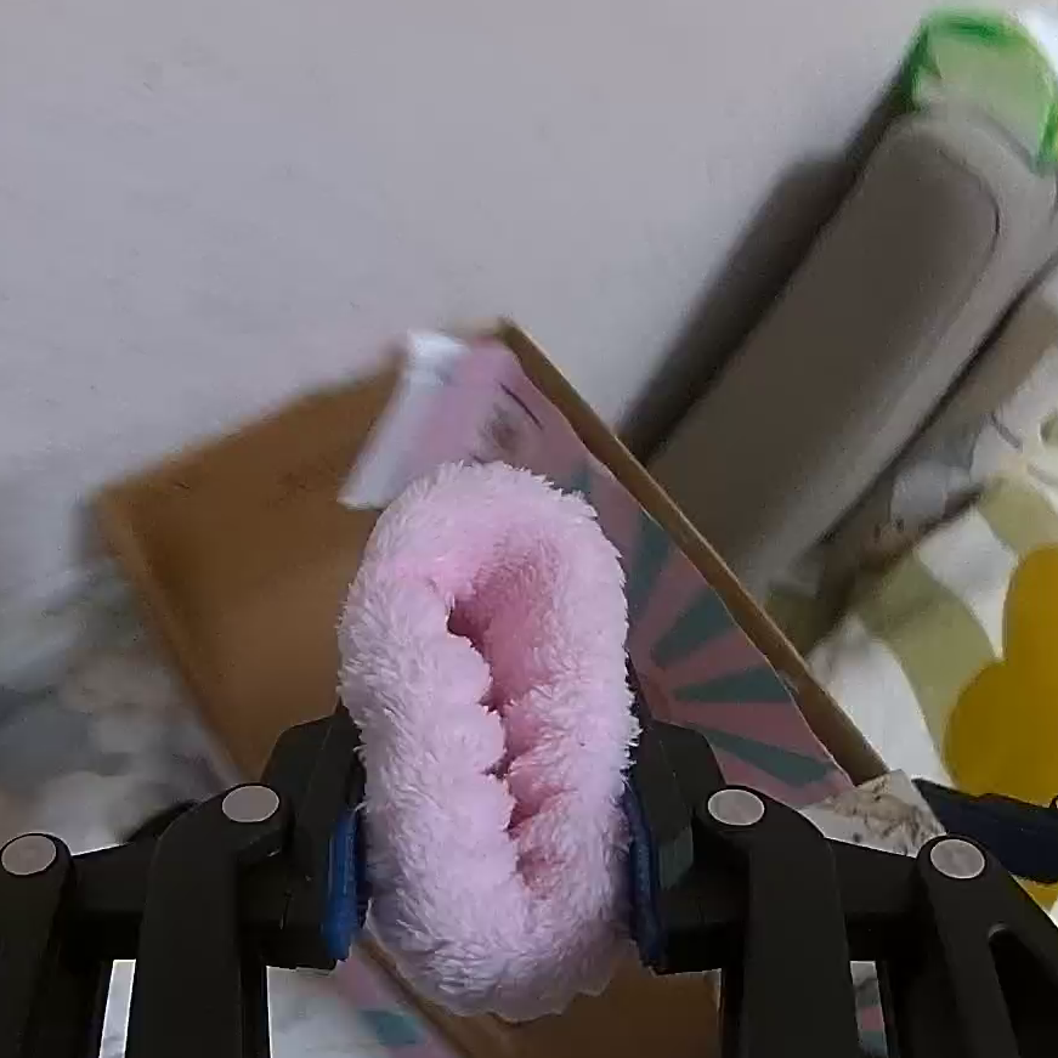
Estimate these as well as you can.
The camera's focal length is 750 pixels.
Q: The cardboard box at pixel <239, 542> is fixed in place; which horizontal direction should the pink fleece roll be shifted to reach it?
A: left
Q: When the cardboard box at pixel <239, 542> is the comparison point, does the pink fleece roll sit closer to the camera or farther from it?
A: closer
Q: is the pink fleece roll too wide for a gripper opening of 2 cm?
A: Yes.
